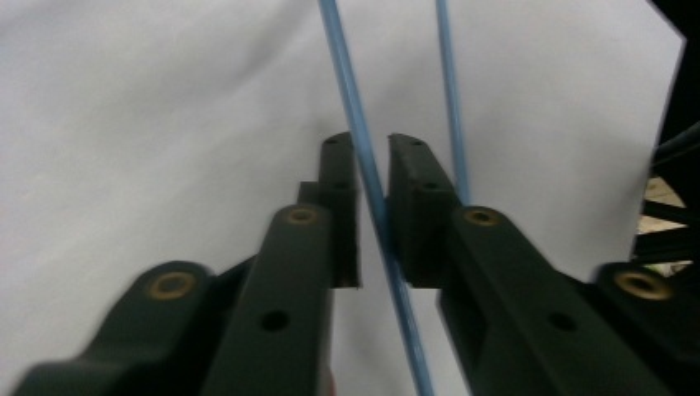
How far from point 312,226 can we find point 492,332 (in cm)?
3.7

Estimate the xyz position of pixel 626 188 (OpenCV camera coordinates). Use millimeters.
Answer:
(160, -5, 204)

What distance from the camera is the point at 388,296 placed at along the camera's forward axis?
4.85 inches

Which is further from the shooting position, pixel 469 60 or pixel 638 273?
pixel 469 60

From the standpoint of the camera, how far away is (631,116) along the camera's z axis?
0.754ft

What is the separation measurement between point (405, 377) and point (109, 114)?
12.2cm

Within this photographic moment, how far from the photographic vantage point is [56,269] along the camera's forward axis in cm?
8.7

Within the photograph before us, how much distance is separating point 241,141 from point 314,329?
3.26 inches

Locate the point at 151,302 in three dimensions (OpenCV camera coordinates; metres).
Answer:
(-0.031, 0.017, 0.056)

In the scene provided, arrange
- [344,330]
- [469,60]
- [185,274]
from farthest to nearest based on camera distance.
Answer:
[469,60], [344,330], [185,274]

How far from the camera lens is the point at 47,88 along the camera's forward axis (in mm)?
98

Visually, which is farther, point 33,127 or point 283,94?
point 283,94

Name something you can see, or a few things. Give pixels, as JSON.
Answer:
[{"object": "blue wire", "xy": [364, 165]}]

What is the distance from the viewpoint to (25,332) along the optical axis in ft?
0.267

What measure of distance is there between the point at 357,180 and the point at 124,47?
0.085 m

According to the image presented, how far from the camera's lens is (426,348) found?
0.123 m

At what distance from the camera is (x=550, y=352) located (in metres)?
0.045

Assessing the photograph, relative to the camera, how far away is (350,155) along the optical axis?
0.102 m
